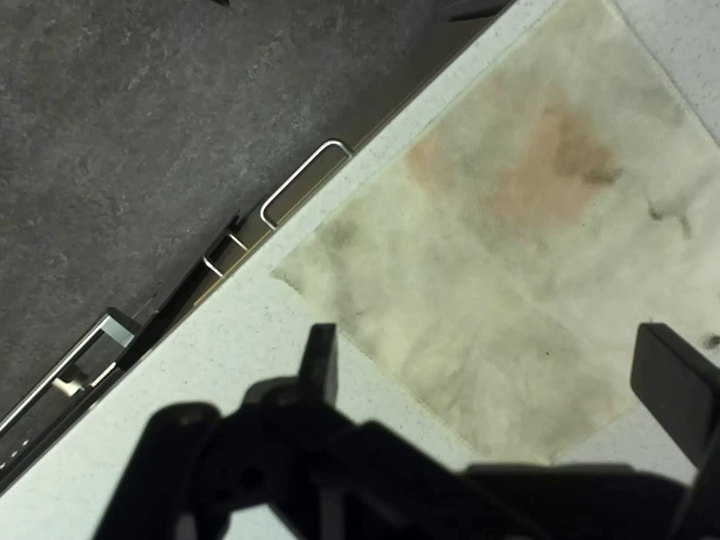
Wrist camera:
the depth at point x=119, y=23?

118.4 cm

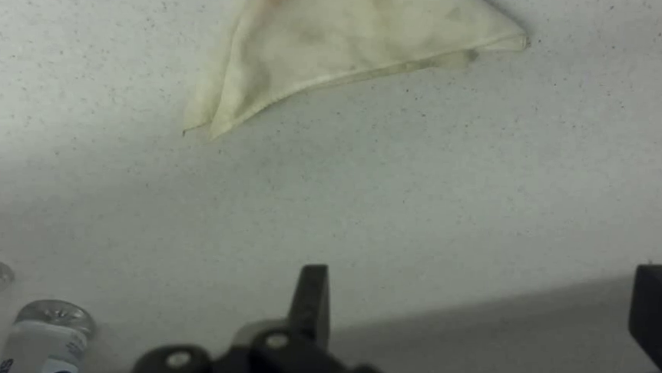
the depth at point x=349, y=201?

52.8 cm

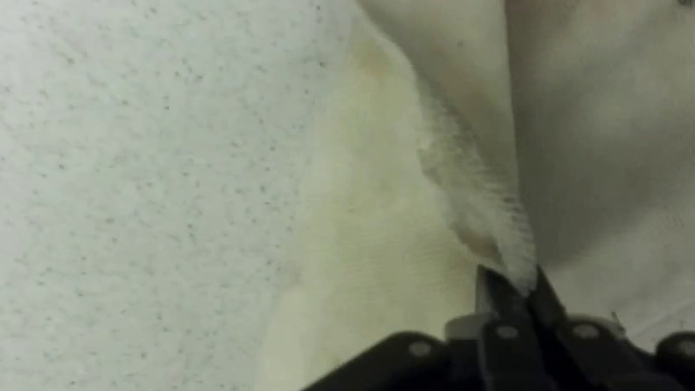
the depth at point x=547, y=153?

23.8 cm

